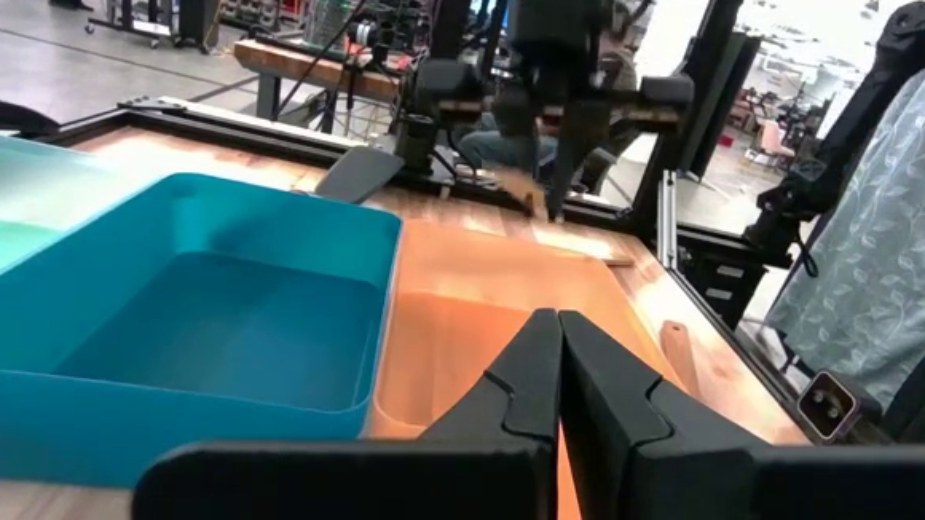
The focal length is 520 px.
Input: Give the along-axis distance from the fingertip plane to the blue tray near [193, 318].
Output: about 23.8 cm
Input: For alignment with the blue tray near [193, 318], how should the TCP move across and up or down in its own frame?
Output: 24.3 cm left, 11.7 cm down
